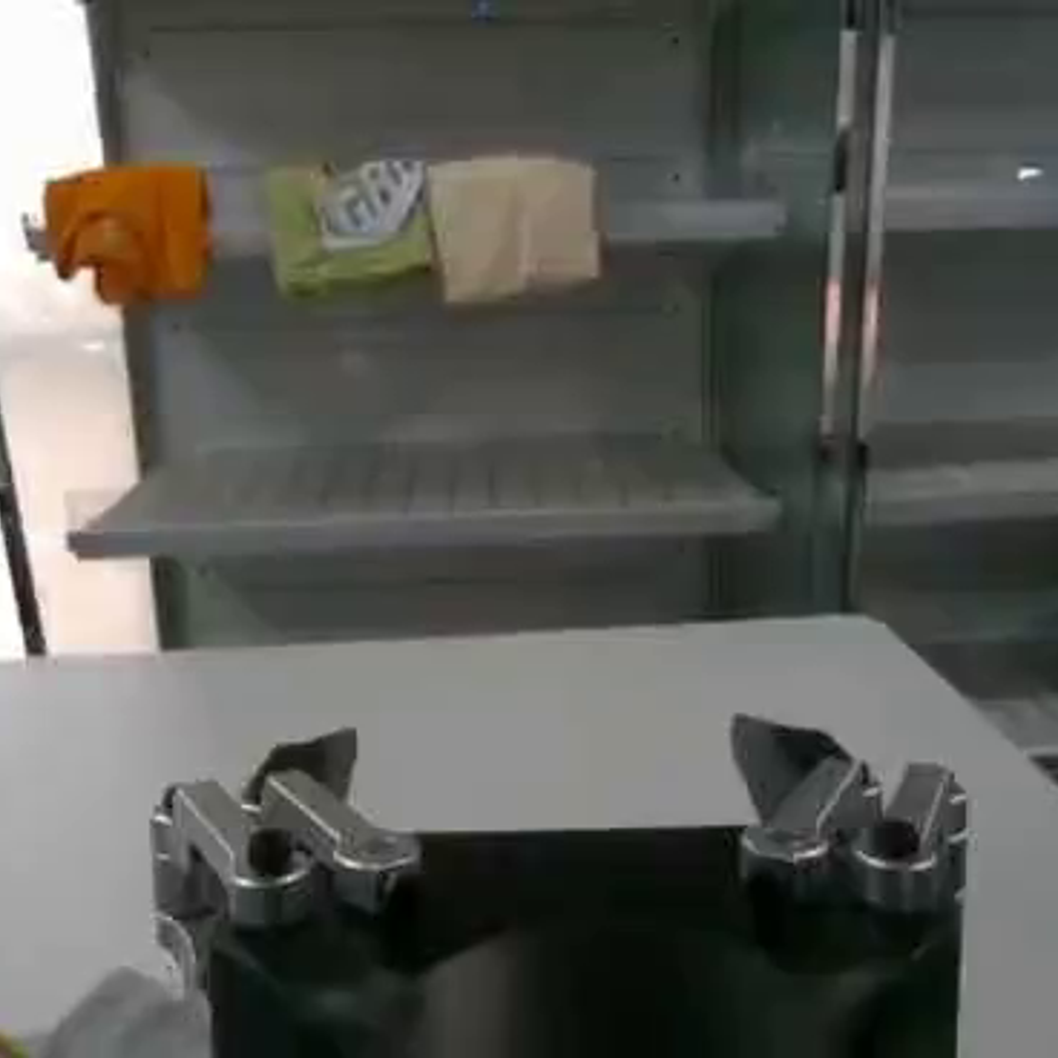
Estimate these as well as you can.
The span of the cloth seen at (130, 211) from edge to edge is 19.1 cm.
